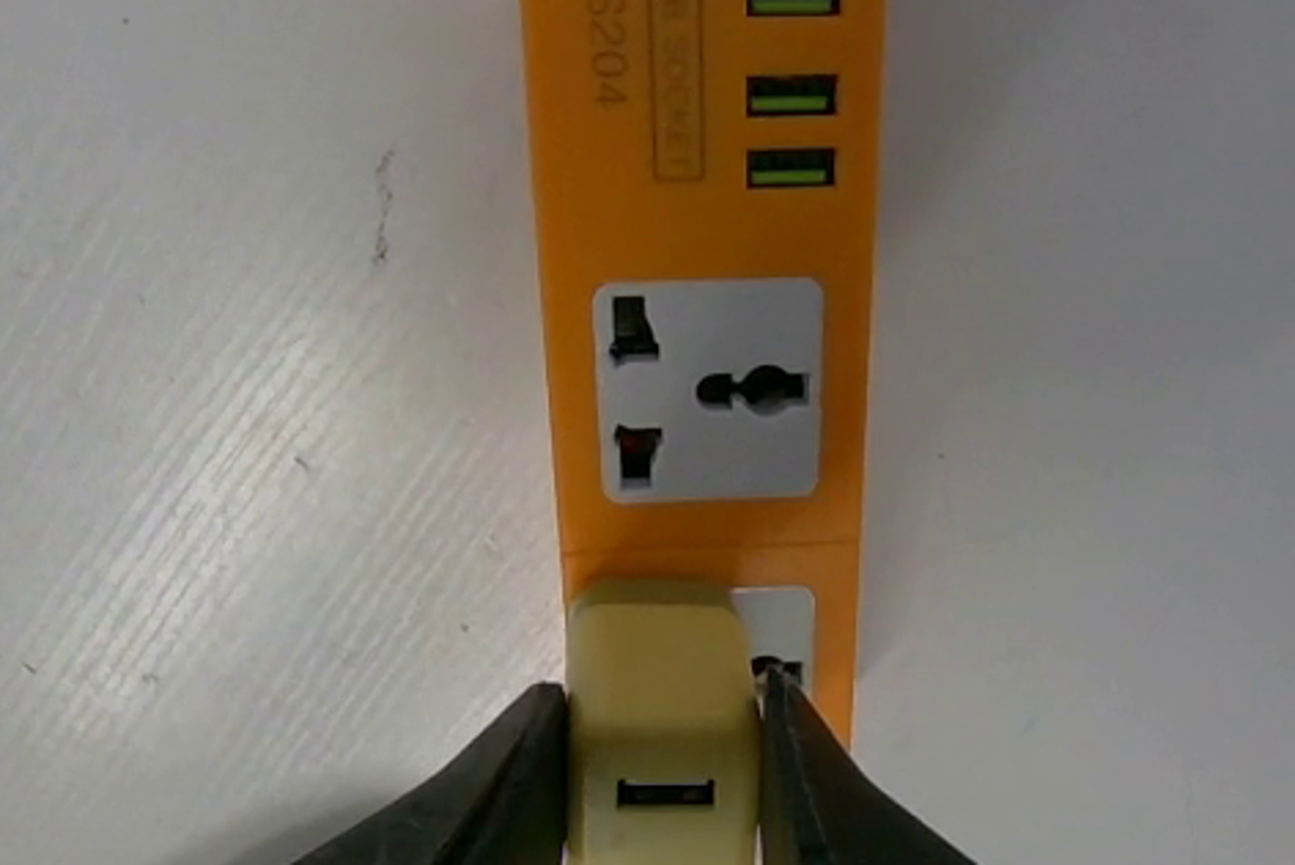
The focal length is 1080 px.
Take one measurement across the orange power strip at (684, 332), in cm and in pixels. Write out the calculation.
Real size ≈ 4.4 cm
Opposite edges: (547, 332), (868, 332)
Size in pixels = 868 - 547 = 321 px
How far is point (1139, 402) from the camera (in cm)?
19.6
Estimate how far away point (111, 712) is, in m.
0.201
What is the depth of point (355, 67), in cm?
16.1
